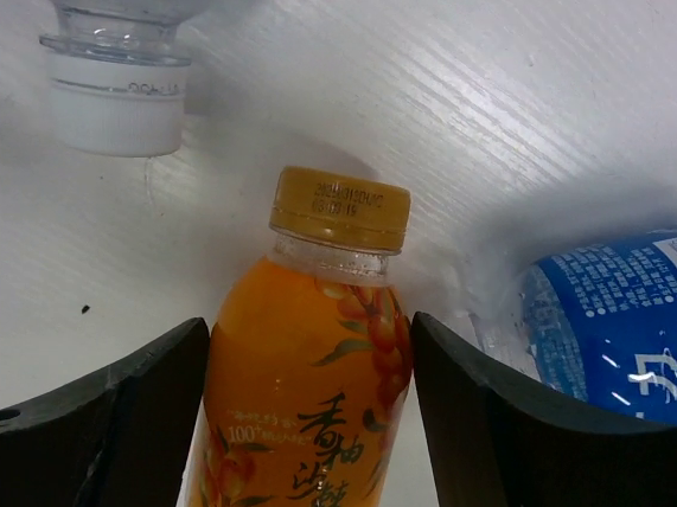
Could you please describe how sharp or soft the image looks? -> Slightly soft and grainy
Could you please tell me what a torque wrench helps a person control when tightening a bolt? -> How tightly it is turned
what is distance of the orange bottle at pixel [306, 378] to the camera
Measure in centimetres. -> About 11.6 centimeters
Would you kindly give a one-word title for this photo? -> Bottles
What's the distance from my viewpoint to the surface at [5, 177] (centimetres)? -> About 14.6 centimeters
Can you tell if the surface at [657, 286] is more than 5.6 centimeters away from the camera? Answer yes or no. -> Yes
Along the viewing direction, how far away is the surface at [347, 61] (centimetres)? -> About 14.2 centimeters
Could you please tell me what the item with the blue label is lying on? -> A pale, whitish surface
